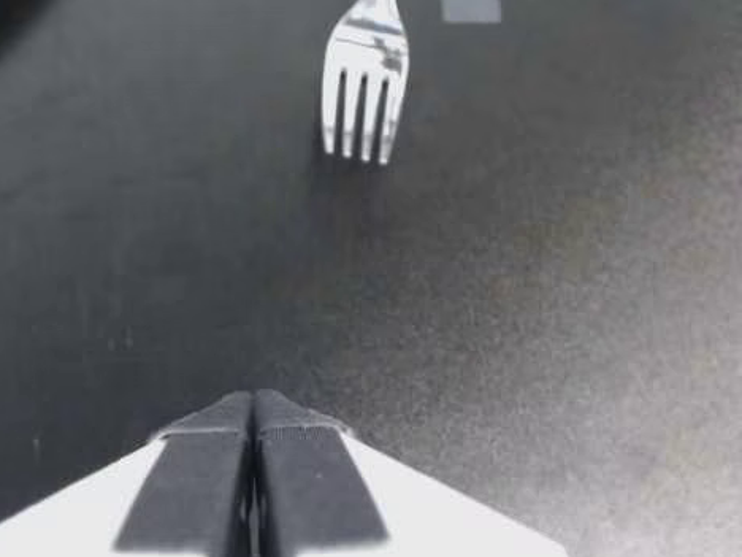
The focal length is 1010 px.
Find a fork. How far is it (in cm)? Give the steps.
Position in the image: (367, 62)
Edge pixels: (323, 72), (407, 82)
Span in the image = √((407 - 323)² + (82 - 72)²) = 85 px
Physical span ≈ 2.6 cm
Depth = focal length · physical span / span in the image = 1010 · 2.6 / 85 = 30.9 cm
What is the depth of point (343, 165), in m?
0.309
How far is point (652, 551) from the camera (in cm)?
28.6
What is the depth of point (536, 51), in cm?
32.5
